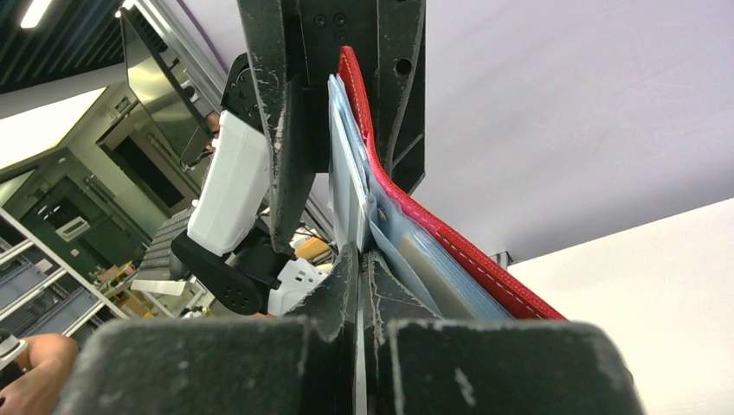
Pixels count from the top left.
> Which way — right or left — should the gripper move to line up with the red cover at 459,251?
right
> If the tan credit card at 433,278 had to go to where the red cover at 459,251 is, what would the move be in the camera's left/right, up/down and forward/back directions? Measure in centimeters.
right by 0.7; up by 0.8; back by 0.1
